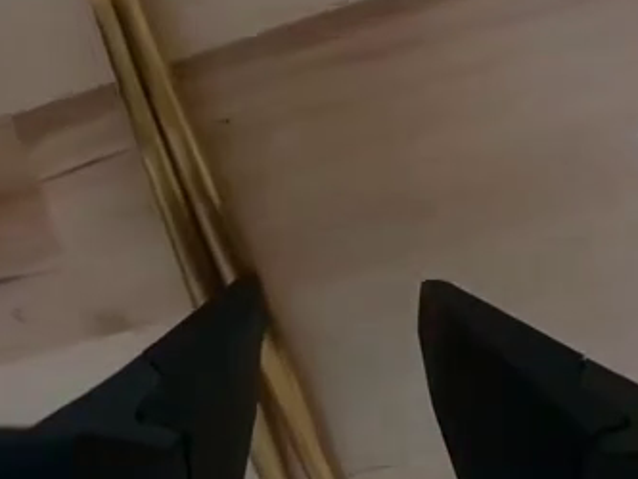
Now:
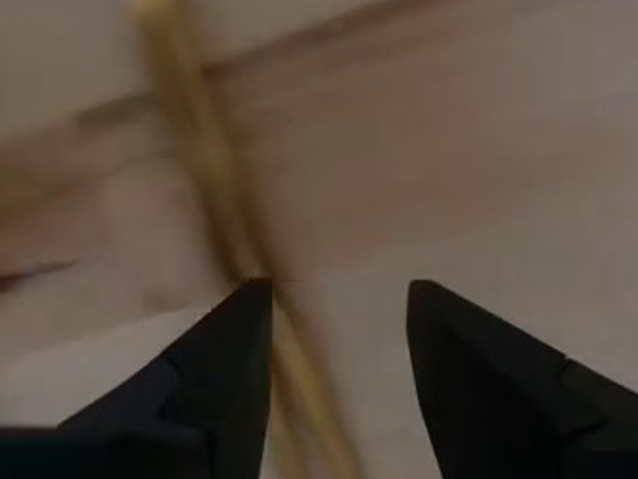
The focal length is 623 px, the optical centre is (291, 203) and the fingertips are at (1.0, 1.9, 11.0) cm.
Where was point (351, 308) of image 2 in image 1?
[331, 325]
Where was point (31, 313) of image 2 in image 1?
out of view
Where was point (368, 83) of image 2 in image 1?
[348, 86]
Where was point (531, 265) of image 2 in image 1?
[520, 284]
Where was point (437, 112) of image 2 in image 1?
[421, 121]
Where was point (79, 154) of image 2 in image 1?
[23, 156]
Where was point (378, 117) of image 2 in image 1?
[358, 123]
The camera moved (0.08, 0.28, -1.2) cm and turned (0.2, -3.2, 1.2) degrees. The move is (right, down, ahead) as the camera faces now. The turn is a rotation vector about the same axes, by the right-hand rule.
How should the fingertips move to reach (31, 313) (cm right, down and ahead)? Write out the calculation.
Match in image 1: out of view, so can't triangulate
Depth by eye ≈ 13.7 cm
Right of the camera = (x − centre x) × depth ÷ focal length = (31 − 291) × 13.7 ÷ 623 = -5.7 cm
Down from the camera = (y − centre y) × depth ÷ focal length = (313 − 203) × 13.7 ÷ 623 = 2.4 cm
From the fingertips = (right, down, depth) − fingertips = (-5.7, 2.4, 13.7) − (1.0, 1.9, 11.0) = (-6.7, 0.5, 2.7) cm
Would closing now pinch that exact spot? no
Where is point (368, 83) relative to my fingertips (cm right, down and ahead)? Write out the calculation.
Match in image 1: (348, 86)
Lens distortion: small
Without the rotation = (348, 86) rotated by (-0.2, 3.2, -1.2) degrees = (381, 86)
Disparity in x = 381 − 368 = 13 px
Pixels from centre = 381 − 291 = 90 px
Depth = (focal length × move right − pixels from centre × move ahead) ÷ disparity = (623 × 0.08 − 90 × (-1.2)) ÷ 13 = (49.84 − (-108)) ÷ 13 = 157.84 ÷ 13 = 12.1 cm
Right of the camera = (x − centre x) × depth ÷ focal length = (368 − 291) × 12.1 ÷ 623 = 1.5 cm
Down from the camera = (y − centre y) × depth ÷ focal length = (83 − 203) × 12.1 ÷ 623 = -2.3 cm
From the fingertips = (right, down, depth) − fingertips = (1.5, -2.3, 12.1) − (1.0, 1.9, 11.0) = (0.5, -4.2, 1.1) cm
Would closing now pinch that exact spot? no
